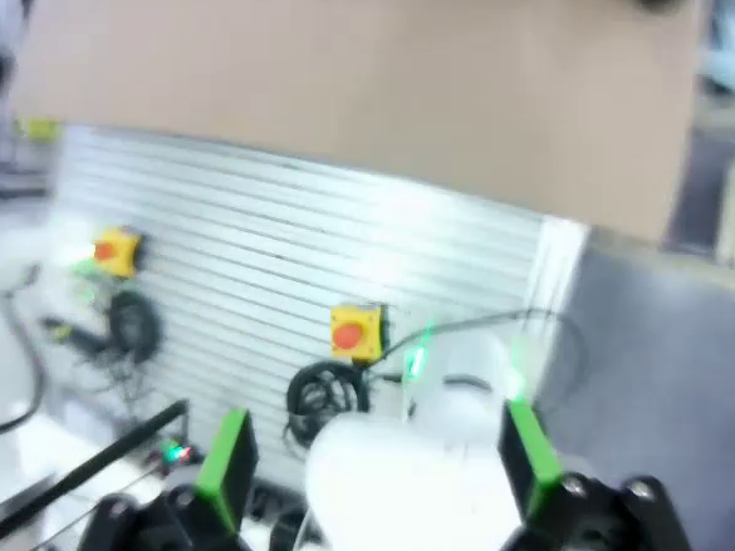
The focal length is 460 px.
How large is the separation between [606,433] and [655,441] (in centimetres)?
21.1

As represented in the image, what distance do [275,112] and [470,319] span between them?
1.364 ft

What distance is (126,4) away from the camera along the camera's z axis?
0.599 meters

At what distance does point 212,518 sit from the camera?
3.68 inches

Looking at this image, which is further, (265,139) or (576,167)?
(265,139)

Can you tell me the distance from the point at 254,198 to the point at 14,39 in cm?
191.8

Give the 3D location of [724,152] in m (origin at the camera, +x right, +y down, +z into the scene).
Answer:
(1.169, -0.412, 1.127)

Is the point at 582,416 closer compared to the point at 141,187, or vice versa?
the point at 141,187

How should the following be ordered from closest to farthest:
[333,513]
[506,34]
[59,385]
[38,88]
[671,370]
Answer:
[333,513] → [506,34] → [38,88] → [59,385] → [671,370]

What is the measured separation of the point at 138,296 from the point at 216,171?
302mm

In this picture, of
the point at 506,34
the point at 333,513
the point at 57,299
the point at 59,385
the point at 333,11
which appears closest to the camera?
the point at 333,513

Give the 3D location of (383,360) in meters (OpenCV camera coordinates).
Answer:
(0.026, 0.136, 0.716)

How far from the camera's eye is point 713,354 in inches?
48.93

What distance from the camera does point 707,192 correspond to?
3.832ft

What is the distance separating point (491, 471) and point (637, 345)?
50.12 inches

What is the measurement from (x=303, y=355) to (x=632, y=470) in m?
1.371

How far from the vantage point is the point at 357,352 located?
66.6 centimetres

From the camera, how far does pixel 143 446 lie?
2.727 feet

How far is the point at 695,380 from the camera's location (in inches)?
50.06

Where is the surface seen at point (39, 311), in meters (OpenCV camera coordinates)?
(-0.795, 0.084, 0.901)

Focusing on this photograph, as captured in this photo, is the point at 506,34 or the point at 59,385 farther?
the point at 59,385

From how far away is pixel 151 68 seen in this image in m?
0.604

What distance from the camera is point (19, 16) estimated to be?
1411 millimetres
